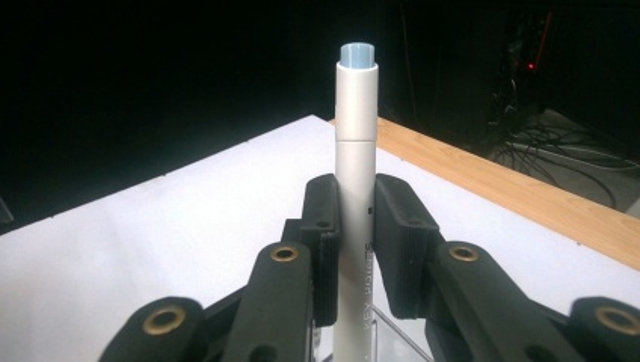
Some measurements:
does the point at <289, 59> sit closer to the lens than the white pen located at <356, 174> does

Nope.

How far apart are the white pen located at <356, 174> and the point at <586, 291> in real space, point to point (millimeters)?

266 mm.

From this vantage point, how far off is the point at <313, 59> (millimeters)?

1118 mm.

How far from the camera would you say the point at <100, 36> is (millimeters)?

661 mm.

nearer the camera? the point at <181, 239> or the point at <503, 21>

The point at <181, 239>.

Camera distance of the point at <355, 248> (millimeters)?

94 mm.

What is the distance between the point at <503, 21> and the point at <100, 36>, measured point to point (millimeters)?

1373 mm.

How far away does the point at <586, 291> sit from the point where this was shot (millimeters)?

248 mm.

